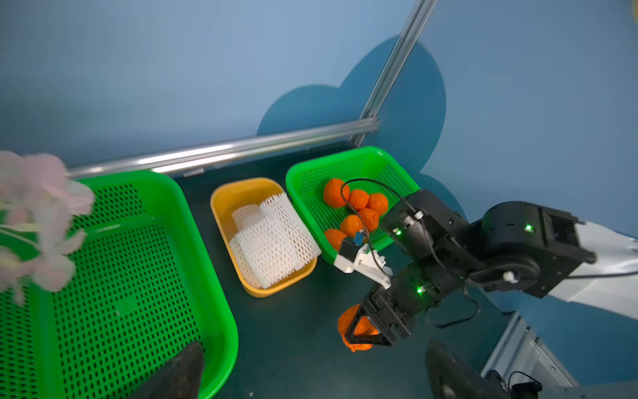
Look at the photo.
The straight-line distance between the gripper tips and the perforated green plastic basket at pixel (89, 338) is 0.428 m.
